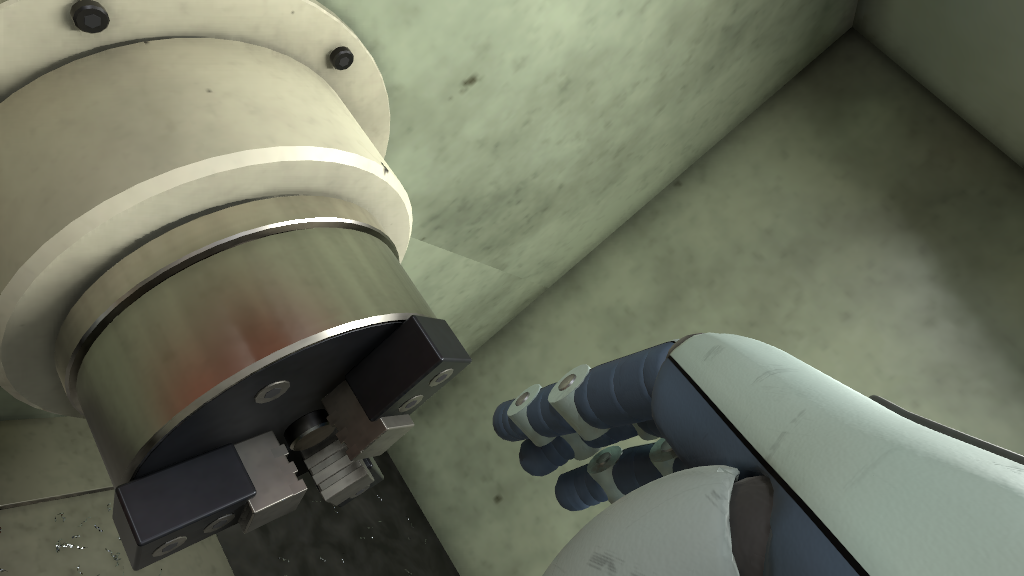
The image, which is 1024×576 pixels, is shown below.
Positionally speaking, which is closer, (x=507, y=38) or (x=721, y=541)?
(x=721, y=541)

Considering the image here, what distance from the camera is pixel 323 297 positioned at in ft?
0.781

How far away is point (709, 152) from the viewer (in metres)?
0.786

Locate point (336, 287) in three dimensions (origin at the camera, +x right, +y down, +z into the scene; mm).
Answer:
(-68, 0, 244)

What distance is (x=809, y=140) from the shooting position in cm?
74.3

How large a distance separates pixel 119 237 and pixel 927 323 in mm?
743

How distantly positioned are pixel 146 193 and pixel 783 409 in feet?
0.726

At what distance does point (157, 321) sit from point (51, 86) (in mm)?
101

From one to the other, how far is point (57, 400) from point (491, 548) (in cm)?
64.9

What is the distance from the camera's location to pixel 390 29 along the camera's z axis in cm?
33.8

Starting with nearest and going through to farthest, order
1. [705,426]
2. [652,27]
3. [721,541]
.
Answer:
[721,541] < [705,426] < [652,27]

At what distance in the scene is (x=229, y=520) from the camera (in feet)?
0.805

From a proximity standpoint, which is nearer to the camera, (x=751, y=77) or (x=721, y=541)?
(x=721, y=541)

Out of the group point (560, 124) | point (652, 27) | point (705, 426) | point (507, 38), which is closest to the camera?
point (705, 426)

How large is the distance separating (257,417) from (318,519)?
0.522 meters

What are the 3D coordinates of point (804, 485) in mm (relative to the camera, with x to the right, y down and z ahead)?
(32, 22, 69)

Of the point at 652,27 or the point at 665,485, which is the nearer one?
the point at 665,485

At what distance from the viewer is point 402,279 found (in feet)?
0.922

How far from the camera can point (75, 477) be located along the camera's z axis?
16.34 inches

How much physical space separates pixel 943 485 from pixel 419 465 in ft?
2.876

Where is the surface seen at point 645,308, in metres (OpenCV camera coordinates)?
(0.169, 0.026, 0.793)

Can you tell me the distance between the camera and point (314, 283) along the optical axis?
24.0 centimetres

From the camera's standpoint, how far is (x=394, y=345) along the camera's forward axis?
0.837ft
